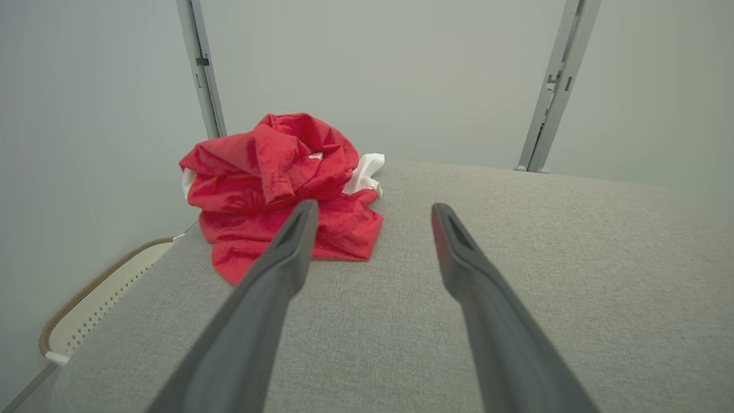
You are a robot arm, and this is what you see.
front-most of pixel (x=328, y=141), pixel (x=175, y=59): pixel (x=328, y=141)
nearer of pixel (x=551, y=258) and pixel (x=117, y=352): pixel (x=117, y=352)
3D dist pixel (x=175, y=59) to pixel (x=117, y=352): 0.70 m
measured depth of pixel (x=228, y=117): 0.94 m
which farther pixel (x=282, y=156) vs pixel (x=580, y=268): pixel (x=580, y=268)
